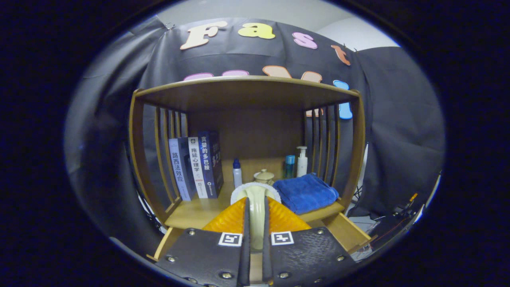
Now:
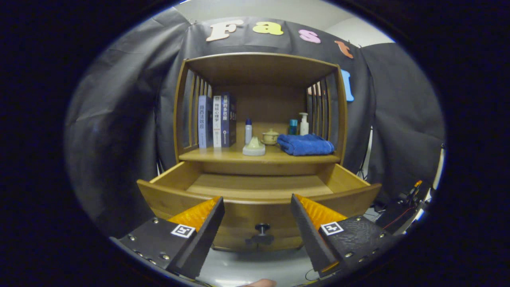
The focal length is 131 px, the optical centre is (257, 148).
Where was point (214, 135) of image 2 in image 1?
[198, 187]
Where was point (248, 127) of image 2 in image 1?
[236, 172]
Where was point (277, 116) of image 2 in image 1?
[269, 148]
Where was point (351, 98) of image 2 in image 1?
[349, 115]
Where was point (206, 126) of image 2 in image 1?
[185, 177]
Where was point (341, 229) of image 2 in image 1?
on the gripper
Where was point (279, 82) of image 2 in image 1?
[272, 107]
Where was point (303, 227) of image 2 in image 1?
on the gripper
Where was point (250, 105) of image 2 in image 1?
[235, 136]
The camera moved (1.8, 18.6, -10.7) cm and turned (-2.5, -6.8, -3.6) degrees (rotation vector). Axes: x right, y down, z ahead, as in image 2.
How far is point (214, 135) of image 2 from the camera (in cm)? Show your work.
In image 1: (198, 187)
Lens distortion: too large to triangulate
Depth by eye ≈ 54.0 cm
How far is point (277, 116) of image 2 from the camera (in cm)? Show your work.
In image 1: (269, 148)
Lens distortion: too large to triangulate
Depth by eye ≈ 69.6 cm
